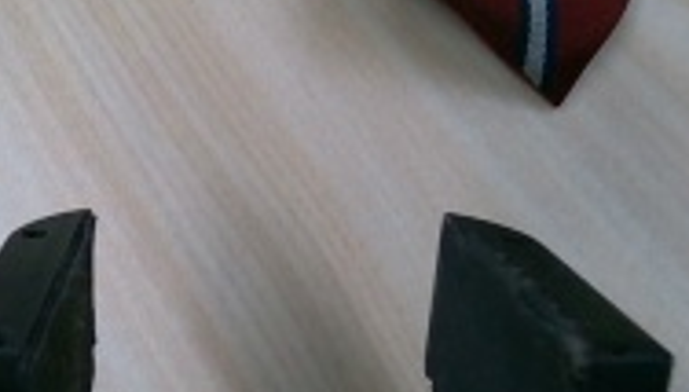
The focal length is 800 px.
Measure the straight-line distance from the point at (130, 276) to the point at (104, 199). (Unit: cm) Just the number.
1.6

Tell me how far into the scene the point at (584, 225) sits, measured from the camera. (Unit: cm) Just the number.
14.7

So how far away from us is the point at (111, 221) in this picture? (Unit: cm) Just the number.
14.4

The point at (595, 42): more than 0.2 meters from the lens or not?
No

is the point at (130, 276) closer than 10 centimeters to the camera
No

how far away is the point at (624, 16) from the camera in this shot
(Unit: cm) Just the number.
15.4

